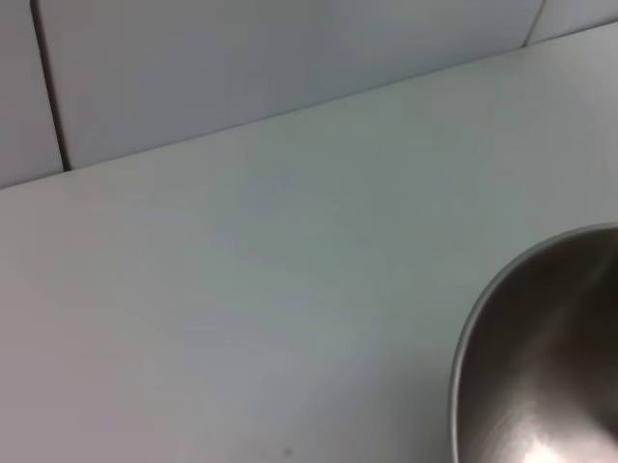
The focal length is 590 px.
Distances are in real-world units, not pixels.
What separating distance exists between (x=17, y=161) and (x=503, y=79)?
356 mm

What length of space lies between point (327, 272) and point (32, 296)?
0.15m

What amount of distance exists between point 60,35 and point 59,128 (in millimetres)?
54

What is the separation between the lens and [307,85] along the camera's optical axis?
0.40m

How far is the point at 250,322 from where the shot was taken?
0.945ft

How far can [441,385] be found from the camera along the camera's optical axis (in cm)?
27.9

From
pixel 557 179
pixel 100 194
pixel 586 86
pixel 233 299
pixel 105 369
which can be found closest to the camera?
pixel 105 369

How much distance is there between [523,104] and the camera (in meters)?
0.45

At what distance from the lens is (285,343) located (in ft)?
0.93

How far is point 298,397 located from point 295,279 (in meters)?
0.07

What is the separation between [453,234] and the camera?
1.138ft

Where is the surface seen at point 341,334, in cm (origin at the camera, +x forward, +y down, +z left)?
(29.0, 5.0, -1.9)

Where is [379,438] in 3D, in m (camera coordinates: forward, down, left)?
(0.258, 0.089, -0.034)

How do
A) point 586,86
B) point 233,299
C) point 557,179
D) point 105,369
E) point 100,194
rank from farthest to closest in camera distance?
point 586,86 > point 557,179 > point 100,194 > point 233,299 > point 105,369

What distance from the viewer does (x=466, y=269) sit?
13.00 inches

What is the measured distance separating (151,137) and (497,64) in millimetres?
292

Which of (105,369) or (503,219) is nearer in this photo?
(105,369)

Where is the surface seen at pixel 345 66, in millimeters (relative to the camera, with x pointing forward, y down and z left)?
(404, -115, -29)

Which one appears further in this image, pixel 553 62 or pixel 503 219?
pixel 553 62

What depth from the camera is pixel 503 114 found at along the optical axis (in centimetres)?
43.7

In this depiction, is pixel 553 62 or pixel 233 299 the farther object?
pixel 553 62

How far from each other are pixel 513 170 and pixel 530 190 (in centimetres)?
2.0

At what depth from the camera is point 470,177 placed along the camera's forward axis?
0.38 metres
